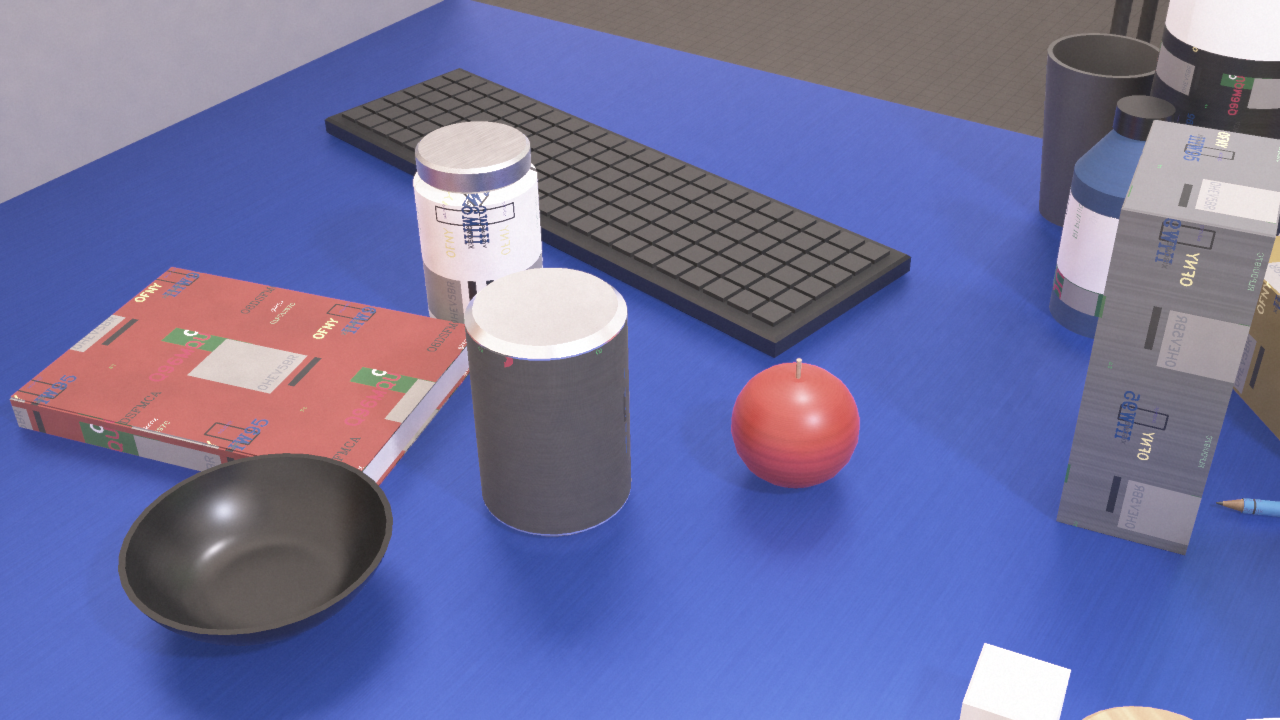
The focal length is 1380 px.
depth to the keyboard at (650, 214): 884 millimeters.
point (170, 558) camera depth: 628 millimeters.
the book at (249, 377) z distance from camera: 737 millimeters.
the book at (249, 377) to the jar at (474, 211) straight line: 150 millimeters.
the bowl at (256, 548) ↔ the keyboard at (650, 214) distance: 352 millimeters.
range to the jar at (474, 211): 741 millimeters.
